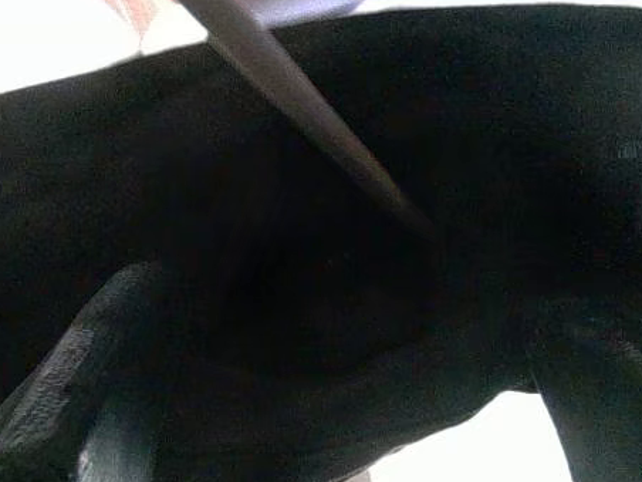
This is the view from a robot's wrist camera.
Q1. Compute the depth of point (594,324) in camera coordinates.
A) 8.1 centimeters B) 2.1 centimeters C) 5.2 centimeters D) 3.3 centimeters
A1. A

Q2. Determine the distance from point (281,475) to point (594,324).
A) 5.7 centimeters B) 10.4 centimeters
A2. A

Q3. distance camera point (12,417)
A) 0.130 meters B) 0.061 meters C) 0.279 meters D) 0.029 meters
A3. B

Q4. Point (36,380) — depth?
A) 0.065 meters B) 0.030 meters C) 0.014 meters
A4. A

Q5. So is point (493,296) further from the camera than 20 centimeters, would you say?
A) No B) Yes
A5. A

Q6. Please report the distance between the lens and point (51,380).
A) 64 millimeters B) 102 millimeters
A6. A

